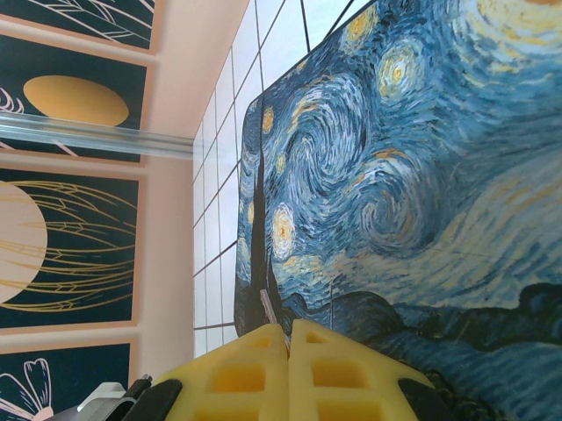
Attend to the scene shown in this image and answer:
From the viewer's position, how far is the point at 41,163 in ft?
2.338

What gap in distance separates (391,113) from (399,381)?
0.199 feet

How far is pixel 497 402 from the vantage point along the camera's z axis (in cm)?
6.1

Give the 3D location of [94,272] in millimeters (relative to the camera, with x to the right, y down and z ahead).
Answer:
(-374, 117, 692)

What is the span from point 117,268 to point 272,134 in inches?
26.26

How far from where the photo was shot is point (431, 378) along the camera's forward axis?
0.072 meters

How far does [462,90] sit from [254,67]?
38.8 cm

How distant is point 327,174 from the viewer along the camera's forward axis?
0.362 ft

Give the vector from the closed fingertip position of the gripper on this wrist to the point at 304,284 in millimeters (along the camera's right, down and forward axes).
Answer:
(6, -10, 27)

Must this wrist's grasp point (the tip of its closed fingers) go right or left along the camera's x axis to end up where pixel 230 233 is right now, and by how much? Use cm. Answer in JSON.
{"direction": "left", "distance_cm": 7.0}

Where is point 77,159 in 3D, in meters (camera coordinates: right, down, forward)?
(-0.439, -0.119, 0.745)

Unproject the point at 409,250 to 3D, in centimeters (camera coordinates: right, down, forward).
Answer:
(3.0, 0.8, 8.0)

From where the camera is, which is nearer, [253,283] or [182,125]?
[253,283]

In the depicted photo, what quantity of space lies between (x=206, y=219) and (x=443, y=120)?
0.559 meters

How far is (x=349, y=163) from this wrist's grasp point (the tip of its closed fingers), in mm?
53

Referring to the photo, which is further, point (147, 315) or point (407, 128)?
point (147, 315)

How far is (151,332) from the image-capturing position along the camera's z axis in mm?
693

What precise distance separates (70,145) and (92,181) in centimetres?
9.3

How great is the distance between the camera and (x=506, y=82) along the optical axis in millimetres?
62

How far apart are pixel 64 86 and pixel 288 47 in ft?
1.671

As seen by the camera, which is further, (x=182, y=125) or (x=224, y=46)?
(x=182, y=125)

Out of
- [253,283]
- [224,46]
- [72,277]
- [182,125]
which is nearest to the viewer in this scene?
[253,283]

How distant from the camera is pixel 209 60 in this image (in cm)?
58.7

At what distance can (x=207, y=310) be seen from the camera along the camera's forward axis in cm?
57.0

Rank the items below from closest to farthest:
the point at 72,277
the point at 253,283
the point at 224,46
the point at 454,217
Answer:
the point at 454,217, the point at 253,283, the point at 224,46, the point at 72,277

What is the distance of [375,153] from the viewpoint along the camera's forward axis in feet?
0.298

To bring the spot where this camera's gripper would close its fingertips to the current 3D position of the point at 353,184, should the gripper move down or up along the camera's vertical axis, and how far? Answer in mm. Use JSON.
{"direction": "up", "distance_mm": 43}
